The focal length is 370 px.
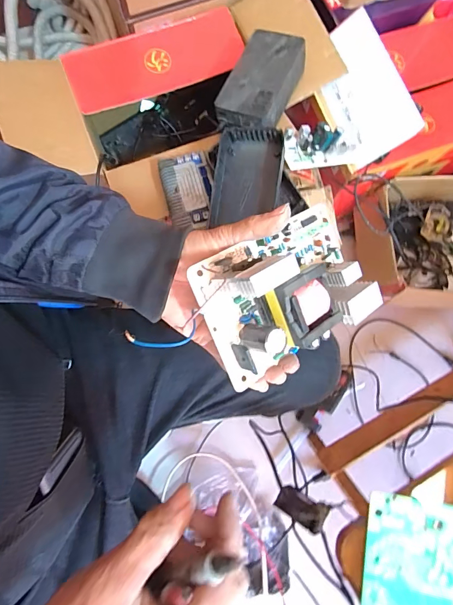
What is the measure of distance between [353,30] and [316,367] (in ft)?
2.127

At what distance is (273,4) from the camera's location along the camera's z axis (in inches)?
28.59

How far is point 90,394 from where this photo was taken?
1.466 ft

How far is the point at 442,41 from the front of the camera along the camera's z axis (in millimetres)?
747

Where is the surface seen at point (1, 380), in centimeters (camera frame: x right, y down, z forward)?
(-16.4, 5.4, 27.4)

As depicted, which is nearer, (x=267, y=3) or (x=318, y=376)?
(x=318, y=376)

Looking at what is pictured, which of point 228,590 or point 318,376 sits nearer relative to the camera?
point 228,590

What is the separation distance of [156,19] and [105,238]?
666 mm

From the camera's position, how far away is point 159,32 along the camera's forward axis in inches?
28.66

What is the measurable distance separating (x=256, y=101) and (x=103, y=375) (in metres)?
0.512

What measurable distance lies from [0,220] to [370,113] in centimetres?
65.7

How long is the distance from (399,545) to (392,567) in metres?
0.018

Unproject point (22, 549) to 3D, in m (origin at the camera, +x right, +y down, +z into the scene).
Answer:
(-0.182, 0.215, 0.349)

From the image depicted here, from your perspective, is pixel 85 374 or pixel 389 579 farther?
pixel 85 374

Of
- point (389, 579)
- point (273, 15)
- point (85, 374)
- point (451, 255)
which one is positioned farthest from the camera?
point (451, 255)

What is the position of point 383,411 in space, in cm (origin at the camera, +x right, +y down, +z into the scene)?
(34.9, 23.2, 84.3)

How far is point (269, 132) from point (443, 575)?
21.74 inches

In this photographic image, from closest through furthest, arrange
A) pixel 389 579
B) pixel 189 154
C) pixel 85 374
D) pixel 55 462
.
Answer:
pixel 389 579 → pixel 55 462 → pixel 85 374 → pixel 189 154

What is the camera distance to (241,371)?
1.012ft

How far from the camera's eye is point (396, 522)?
0.306m

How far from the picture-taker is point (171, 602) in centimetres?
22.0

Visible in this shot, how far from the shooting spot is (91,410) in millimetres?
448

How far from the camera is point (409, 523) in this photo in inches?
12.00
